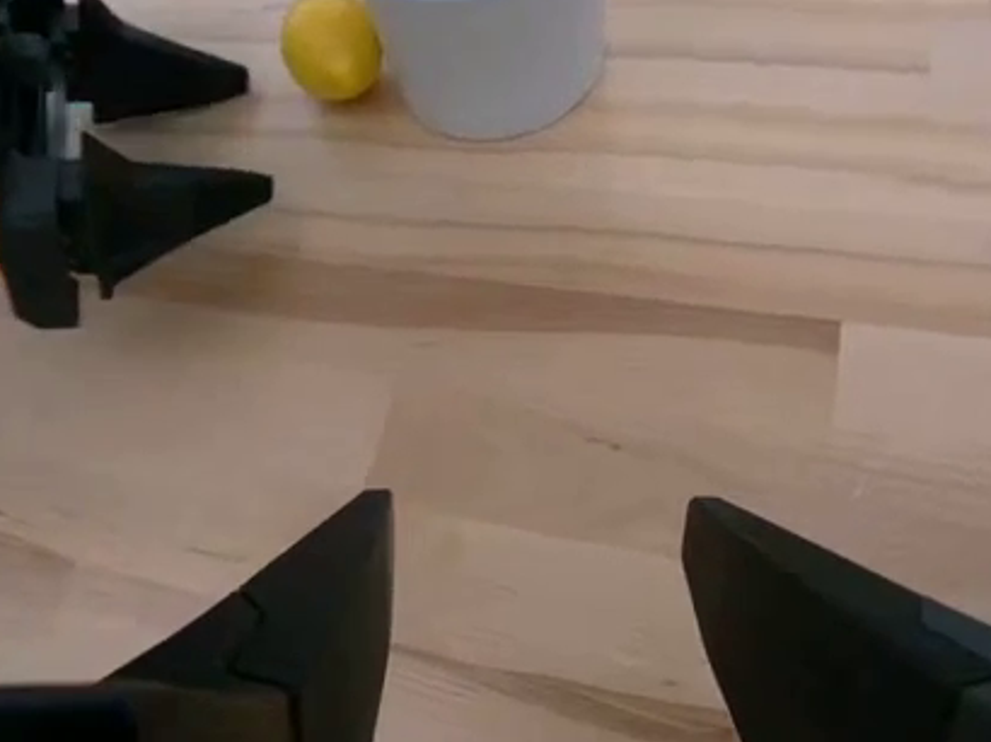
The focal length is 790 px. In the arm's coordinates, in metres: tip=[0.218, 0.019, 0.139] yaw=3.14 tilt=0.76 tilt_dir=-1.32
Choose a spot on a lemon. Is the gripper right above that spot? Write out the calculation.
Lemon: at (329, 42)
Spot straight below the gripper: (602, 628)
Offset right in the picture ≈ -0.094 m
Offset up in the picture ≈ 0.235 m
Picture right, in the arm's axes = (cos(yaw), sin(yaw)) = (cos(3.14), sin(3.14)) = (-1.000, 0.002)
Picture up, in the arm's axes = (-sin(yaw), cos(yaw)) = (-0.002, -1.000)
Move = offset right · picture right + offset up · picture up = -0.094 · (-1.000, 0.002) + 0.235 · (-0.002, -1.000) = (0.094, -0.235) m
Target = tip + move = (0.218, 0.019) + (0.094, -0.235) = (0.312, -0.216) m
Length of the move = √(0.094² + (-0.235)²) = 0.253 m
Lined up (within 0.02 m)? 0.253 ≥ 0.02, so no
